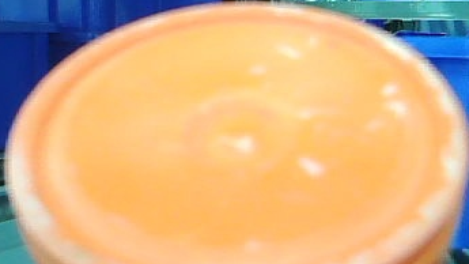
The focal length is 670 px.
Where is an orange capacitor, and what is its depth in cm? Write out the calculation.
Location: (245, 163)
Opposite edges: (22, 232), (454, 232)
Apparent size = 454 - 22 = 432 px
True size ≈ 4.6 cm
Depth = focal length · true size / apparent size = 670 · 4.6 / 432 = 7.1 cm
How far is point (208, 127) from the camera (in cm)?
7.8
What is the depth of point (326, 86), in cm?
8.2
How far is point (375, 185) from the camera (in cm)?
7.2
